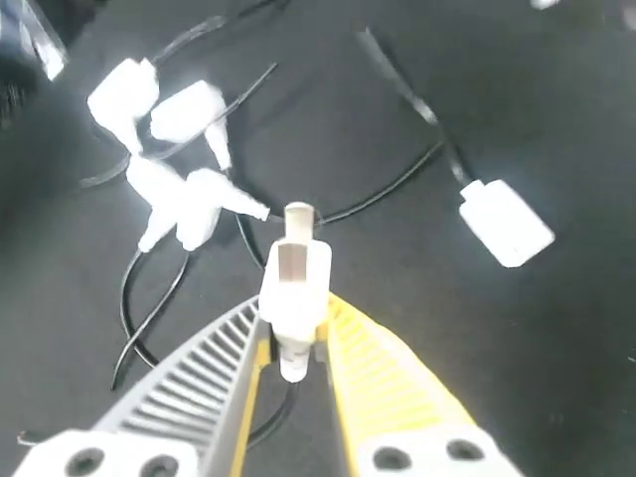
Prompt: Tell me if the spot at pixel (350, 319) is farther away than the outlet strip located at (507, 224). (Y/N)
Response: N.

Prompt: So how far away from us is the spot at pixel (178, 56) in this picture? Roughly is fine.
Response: About 0.36 metres.

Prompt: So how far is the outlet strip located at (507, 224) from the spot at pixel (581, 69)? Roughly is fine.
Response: About 0.11 metres.

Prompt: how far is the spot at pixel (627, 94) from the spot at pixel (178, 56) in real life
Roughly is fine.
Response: About 0.32 metres.

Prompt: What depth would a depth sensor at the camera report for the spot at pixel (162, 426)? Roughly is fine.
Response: About 0.08 metres.

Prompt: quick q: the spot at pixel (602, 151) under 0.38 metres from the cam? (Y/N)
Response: Y.

